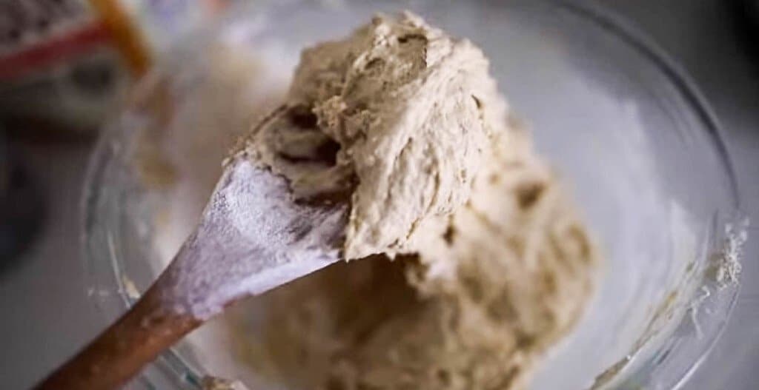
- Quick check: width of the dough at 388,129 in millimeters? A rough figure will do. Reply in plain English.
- Close to 75 mm.
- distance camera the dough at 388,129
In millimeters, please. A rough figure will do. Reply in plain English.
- I'd say 519 mm.
